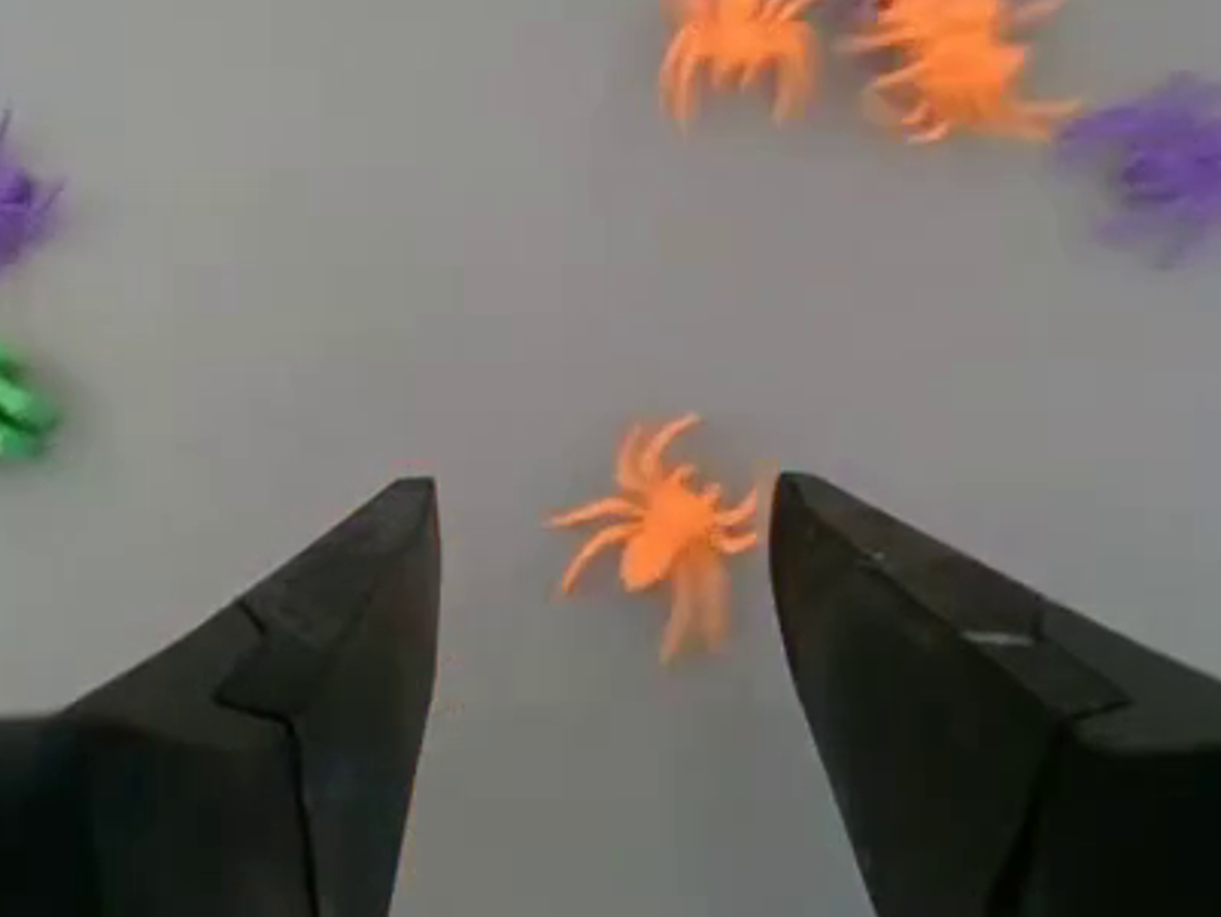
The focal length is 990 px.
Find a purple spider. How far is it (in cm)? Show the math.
Location: (1192, 180)
Edge pixels: (1153, 92), (1210, 226)
Span in pixels = √((1210 - 1153)² + (226 - 92)²) = 146 px
Actual span ≈ 2.3 cm
Depth = focal length × actual span / span in pixels = 990 × 2.3 / 146 = 15.6 cm
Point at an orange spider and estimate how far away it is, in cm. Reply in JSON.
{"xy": [943, 13], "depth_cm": 15.6}
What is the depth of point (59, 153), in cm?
17.5
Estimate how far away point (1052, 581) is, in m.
0.13
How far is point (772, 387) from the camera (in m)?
0.15
